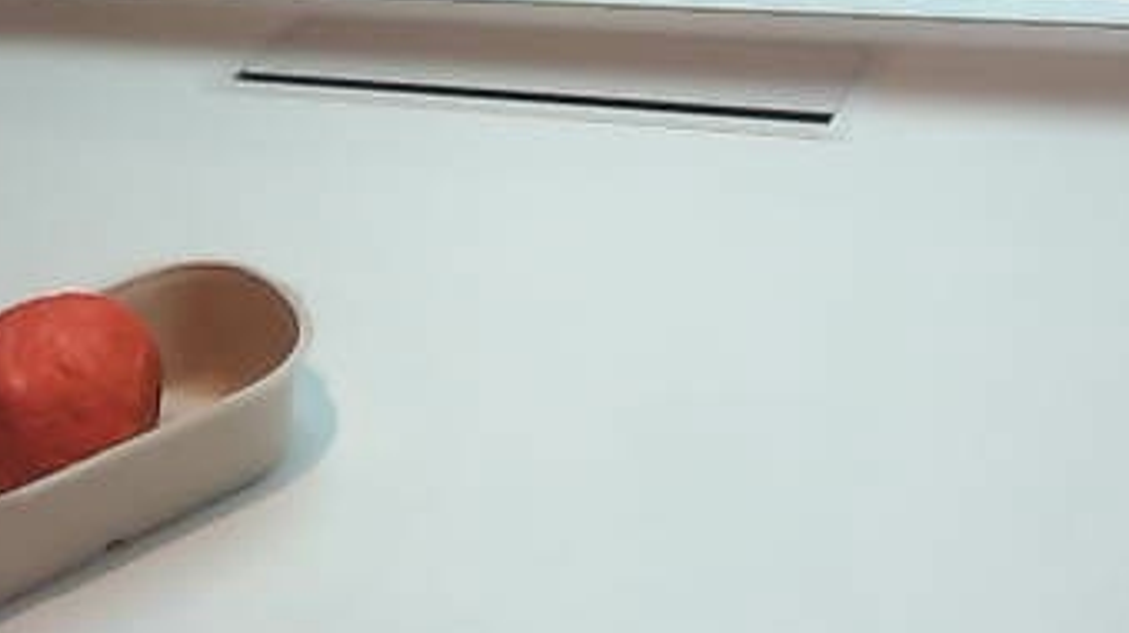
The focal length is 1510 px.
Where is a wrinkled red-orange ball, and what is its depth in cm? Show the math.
Pixel: (61, 374)
Edge pixels: (18, 304), (87, 456)
Size in pixels = √((87 − 18)² + (456 − 304)²) = 167 px
Real size ≈ 6.2 cm
Distance = focal length × real size ÷ size in pixels = 1510 × 6.2 ÷ 167 = 56.1 cm
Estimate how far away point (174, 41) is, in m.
1.007
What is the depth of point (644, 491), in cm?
53.5
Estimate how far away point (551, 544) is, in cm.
51.5
